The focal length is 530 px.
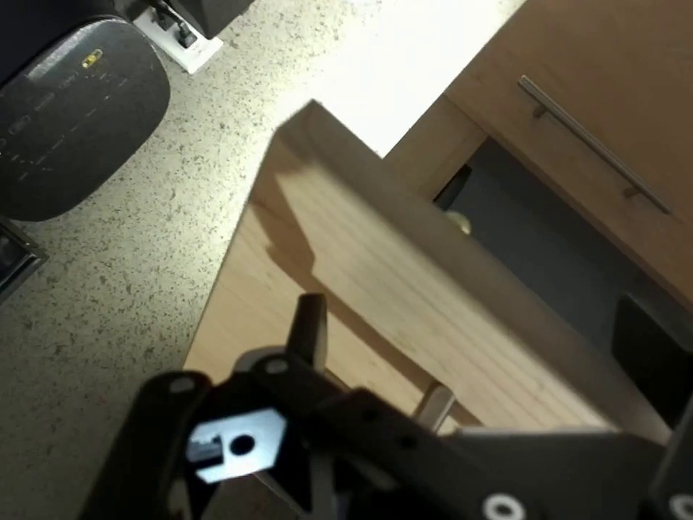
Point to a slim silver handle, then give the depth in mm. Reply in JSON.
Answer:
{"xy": [592, 144], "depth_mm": 507}

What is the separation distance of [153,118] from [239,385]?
2.183 ft

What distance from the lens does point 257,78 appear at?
0.81m

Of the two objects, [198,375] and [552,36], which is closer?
[198,375]

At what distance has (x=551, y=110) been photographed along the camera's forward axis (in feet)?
1.63

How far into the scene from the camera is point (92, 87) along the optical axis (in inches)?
22.31

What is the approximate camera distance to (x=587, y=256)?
52.1 cm

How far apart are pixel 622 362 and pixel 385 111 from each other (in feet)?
2.48

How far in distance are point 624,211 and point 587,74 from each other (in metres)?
0.14

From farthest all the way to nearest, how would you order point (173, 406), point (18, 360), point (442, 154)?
point (18, 360)
point (442, 154)
point (173, 406)

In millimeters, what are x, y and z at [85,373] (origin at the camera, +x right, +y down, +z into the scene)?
(-342, 150, 715)

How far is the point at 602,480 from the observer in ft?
0.27

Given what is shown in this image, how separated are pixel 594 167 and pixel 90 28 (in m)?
0.51

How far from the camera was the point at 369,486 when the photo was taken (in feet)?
0.27

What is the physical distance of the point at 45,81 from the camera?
0.51m

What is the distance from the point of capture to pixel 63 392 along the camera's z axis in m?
0.71

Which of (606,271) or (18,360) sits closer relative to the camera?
(606,271)

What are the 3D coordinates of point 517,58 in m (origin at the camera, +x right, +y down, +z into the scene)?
(0.166, -0.195, 0.505)
